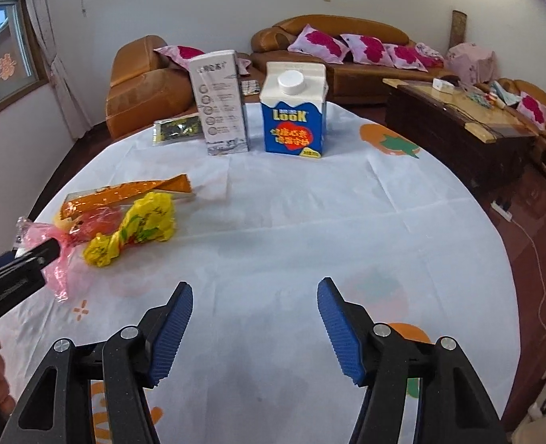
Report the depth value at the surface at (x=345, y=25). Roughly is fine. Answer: around 75 in
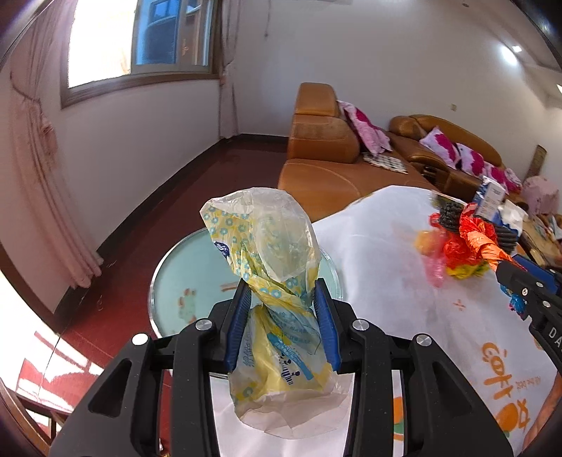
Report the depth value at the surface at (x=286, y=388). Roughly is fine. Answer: around 3 in
